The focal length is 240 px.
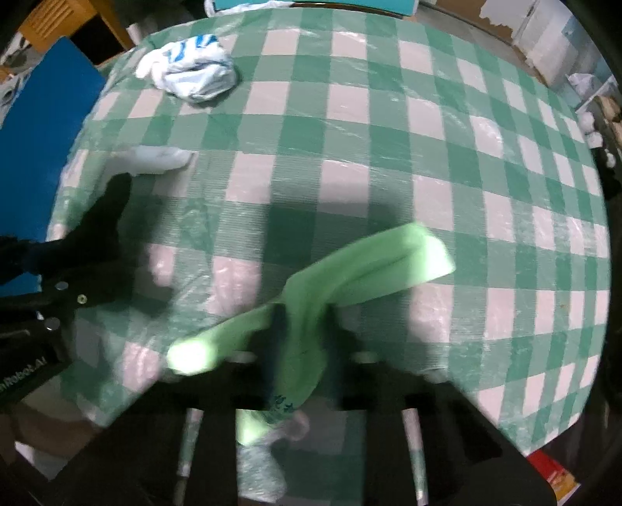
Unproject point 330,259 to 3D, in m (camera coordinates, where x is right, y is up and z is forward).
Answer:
(0.015, -0.004, 0.124)

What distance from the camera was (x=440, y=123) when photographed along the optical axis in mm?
141

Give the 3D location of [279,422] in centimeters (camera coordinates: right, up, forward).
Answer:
(-1.2, -9.5, 10.9)

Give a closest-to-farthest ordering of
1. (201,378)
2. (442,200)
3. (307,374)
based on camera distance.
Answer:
(201,378) → (307,374) → (442,200)

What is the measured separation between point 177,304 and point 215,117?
13.4cm

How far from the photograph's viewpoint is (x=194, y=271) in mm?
135

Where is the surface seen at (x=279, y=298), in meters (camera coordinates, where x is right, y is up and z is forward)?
(-0.012, -0.026, 0.129)

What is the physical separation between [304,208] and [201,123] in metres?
0.104

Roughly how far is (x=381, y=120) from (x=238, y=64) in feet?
0.423

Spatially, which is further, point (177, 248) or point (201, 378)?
point (177, 248)

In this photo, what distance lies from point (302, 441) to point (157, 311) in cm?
11.8

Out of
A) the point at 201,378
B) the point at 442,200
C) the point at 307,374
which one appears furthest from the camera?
the point at 442,200

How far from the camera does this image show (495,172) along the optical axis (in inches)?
5.27

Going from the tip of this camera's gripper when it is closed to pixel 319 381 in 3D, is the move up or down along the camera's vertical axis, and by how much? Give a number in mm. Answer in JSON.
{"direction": "down", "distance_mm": 33}

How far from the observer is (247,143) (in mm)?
147

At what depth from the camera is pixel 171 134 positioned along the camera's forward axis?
148 mm

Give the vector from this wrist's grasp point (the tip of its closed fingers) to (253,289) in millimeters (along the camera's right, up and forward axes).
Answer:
(-28, 15, 3)

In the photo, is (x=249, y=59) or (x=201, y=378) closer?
(x=201, y=378)

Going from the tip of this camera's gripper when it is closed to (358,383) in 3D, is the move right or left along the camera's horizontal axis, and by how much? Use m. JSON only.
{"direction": "right", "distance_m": 0.017}

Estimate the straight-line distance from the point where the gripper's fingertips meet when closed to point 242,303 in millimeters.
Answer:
35

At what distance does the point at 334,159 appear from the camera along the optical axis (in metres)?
0.143

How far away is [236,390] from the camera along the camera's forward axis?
0.064 meters

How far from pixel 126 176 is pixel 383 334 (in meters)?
0.176

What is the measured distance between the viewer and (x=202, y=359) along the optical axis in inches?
4.70

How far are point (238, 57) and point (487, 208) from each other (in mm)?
236

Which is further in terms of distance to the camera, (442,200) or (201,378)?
(442,200)

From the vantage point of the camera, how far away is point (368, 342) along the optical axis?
12.3 cm
